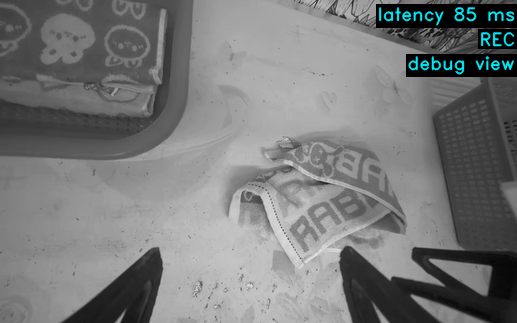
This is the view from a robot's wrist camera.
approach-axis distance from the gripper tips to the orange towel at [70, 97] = 15.5 centimetres
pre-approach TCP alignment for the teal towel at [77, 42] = Left by 20.2 centimetres, then up by 10.4 centimetres
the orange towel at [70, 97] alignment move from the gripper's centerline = Left by 20.7 centimetres, then up by 5.0 centimetres
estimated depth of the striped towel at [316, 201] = 28.0 centimetres
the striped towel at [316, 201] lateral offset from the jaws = Right by 10.3 centimetres
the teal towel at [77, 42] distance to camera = 21.4 centimetres
